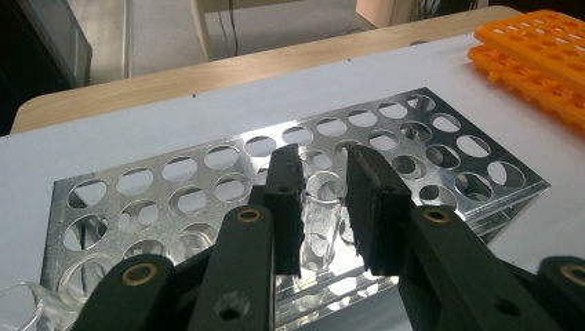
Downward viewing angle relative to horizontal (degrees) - 48 degrees
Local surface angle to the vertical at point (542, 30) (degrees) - 88 degrees
